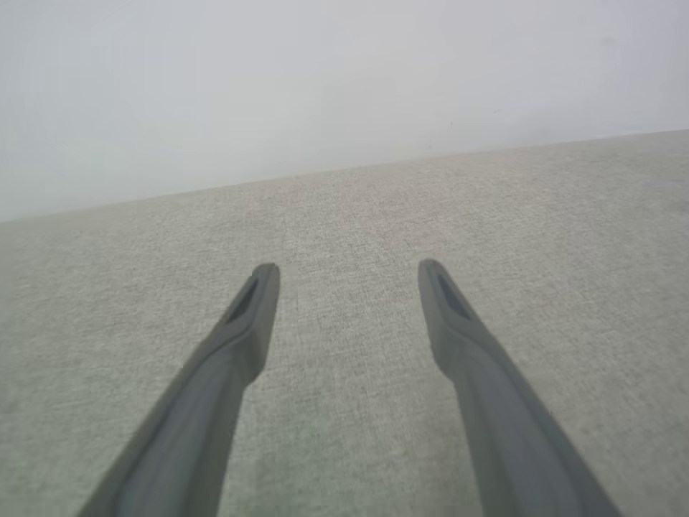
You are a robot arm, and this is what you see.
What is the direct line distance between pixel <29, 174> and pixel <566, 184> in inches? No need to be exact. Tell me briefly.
Roughly 25 inches.
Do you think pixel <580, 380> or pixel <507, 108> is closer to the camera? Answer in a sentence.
The closer one is pixel <580, 380>.
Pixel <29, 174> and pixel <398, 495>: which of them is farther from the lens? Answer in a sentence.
Pixel <29, 174>, it's more distant.
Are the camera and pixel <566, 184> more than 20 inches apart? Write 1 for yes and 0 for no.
0
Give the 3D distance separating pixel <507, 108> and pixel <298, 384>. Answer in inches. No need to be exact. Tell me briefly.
Close to 21 inches.
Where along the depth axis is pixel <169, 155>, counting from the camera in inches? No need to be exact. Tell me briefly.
Somewhere near 19 inches.
